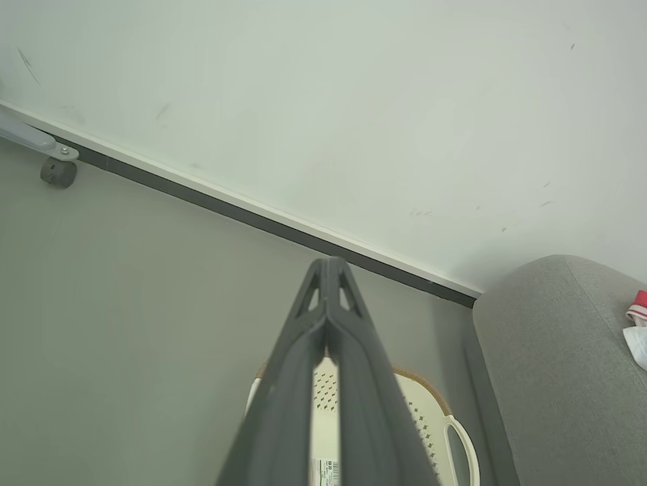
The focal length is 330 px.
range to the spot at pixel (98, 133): 0.660 metres
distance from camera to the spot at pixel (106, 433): 0.403 metres
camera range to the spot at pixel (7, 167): 0.613 metres
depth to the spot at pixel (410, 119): 0.601 metres
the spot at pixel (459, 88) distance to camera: 0.563 metres
